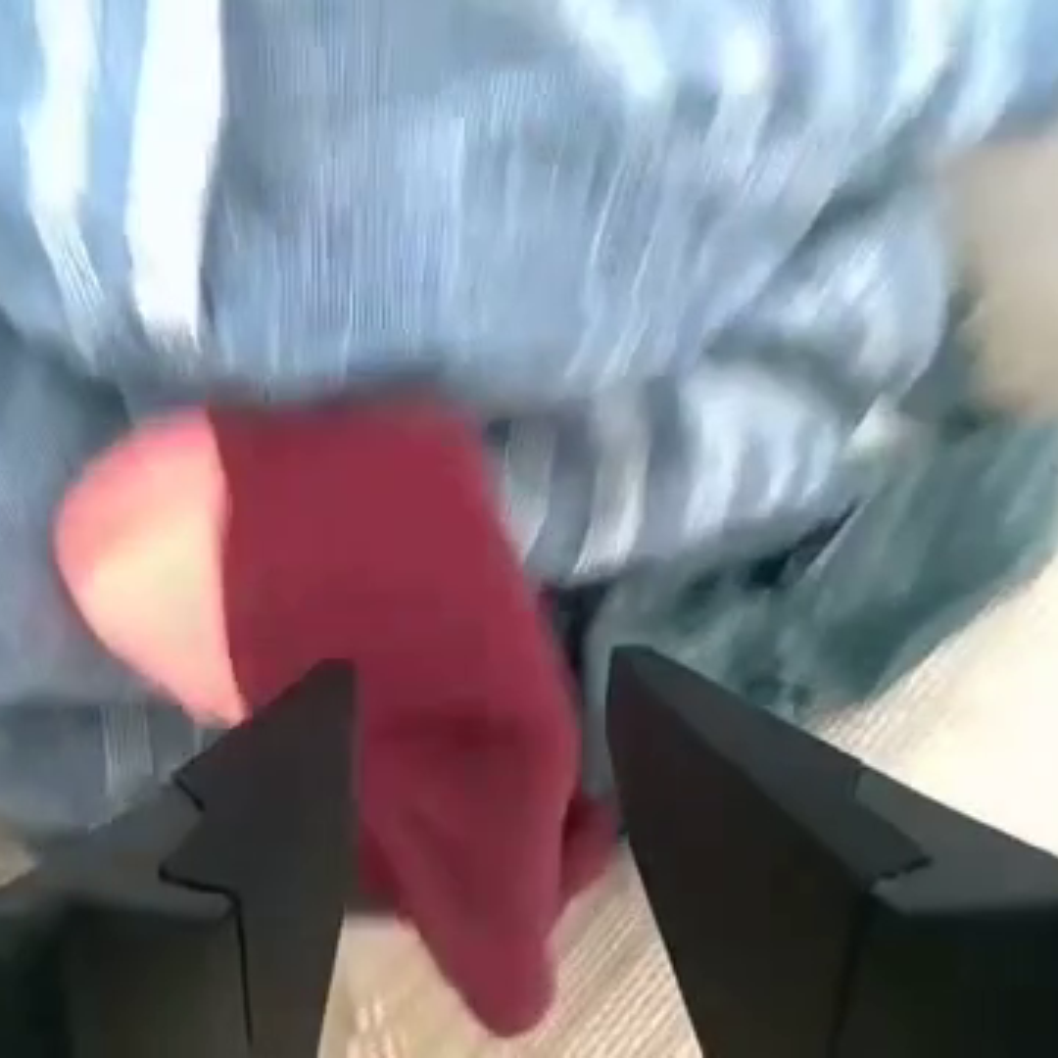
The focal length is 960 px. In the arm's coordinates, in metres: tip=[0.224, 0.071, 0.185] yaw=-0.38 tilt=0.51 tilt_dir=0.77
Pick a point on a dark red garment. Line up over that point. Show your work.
Dark red garment: pixel (330, 498)
Where the gripper would land: (433, 694)
Offset right in the image ≈ -0.014 m
Offset up in the image ≈ 0.028 m
Image right, in the arm's axes = (cos(yaw), sin(yaw)) = (cos(-0.38), sin(-0.38)) = (0.929, -0.371)
Image up, in the arm's axes = (-sin(yaw), cos(yaw)) = (0.371, 0.929)
Move = offset right × image right + offset up × image up = -0.014 × (0.929, -0.371) + 0.028 × (0.371, 0.929) = (-0.003, 0.031) m
Goal = tip + move = (0.224, 0.071) + (-0.003, 0.031) = (0.221, 0.102) m
Distance to move = √((-0.003)² + 0.031²) = 0.031 m
Lined up to begin with (within 0.02 m)? 0.031 ≥ 0.02, so no
